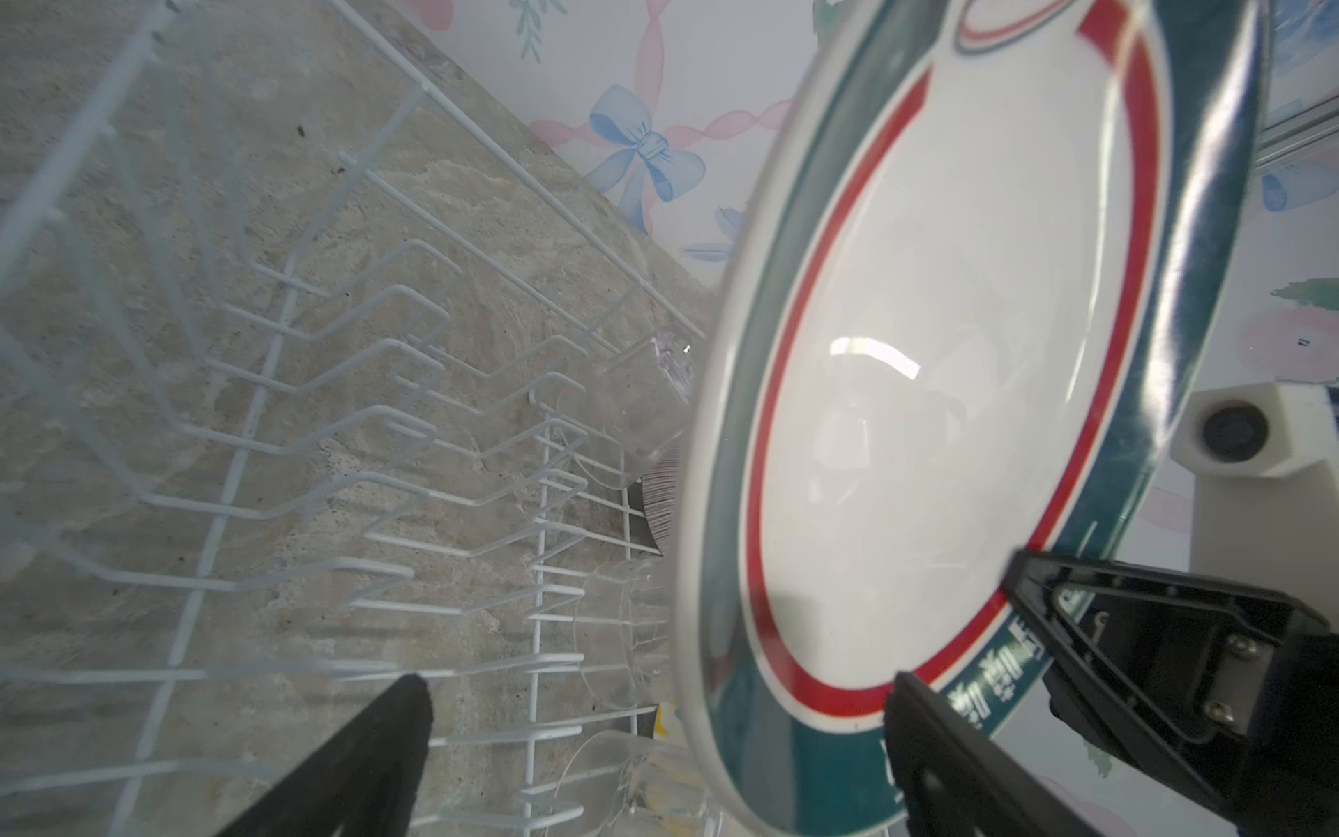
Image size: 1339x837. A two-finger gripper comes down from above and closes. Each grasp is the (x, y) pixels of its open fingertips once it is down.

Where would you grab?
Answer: [[490, 770], [506, 706]]

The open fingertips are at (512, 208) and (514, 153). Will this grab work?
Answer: Yes

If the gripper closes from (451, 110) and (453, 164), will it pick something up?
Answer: No

